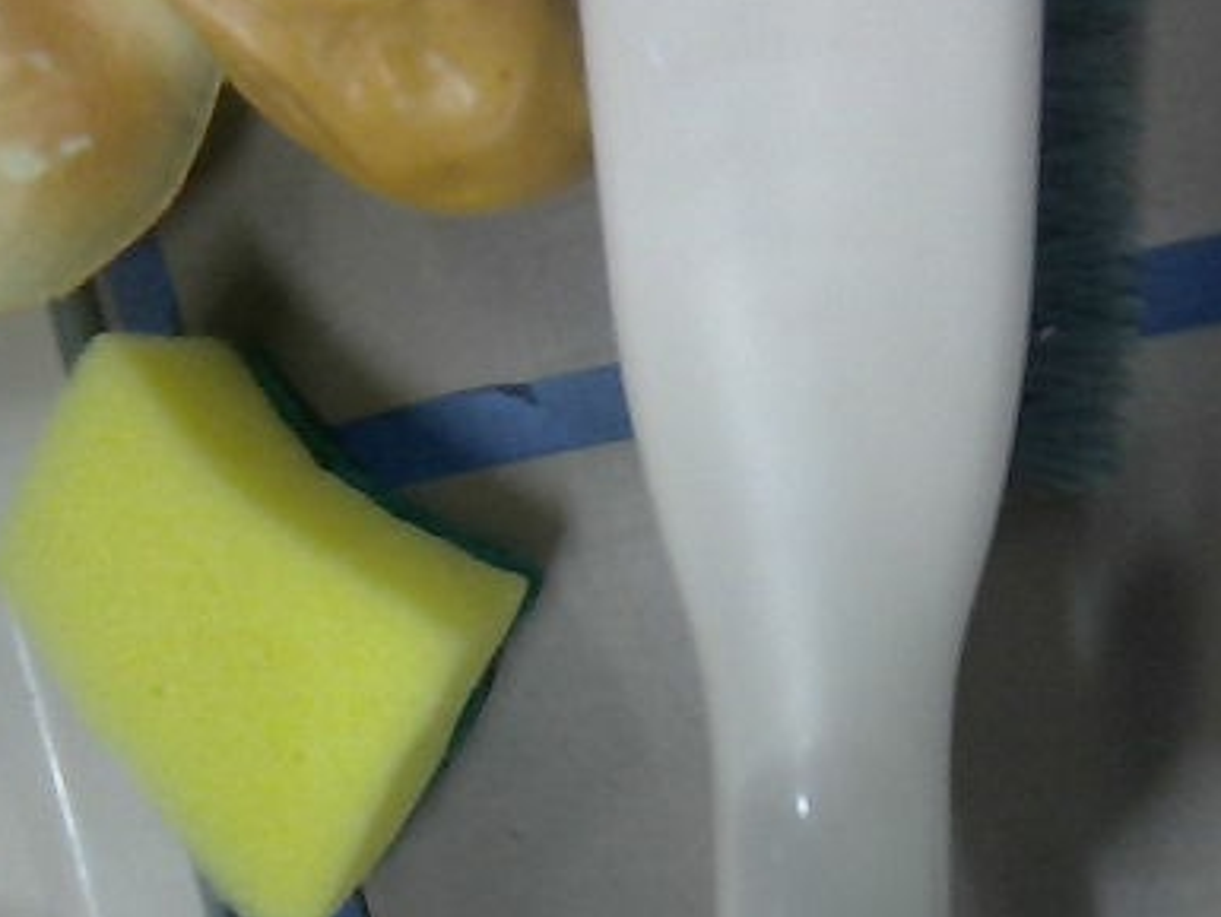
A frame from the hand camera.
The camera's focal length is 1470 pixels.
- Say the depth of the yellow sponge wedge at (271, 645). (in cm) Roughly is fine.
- I'd estimate 18 centimetres.
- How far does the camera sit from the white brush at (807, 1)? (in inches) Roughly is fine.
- The white brush at (807, 1) sits about 5 inches away.
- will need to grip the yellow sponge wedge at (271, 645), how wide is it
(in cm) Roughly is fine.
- 6 centimetres, roughly.
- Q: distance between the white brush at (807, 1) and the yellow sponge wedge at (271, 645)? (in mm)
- It comes to 101 millimetres.
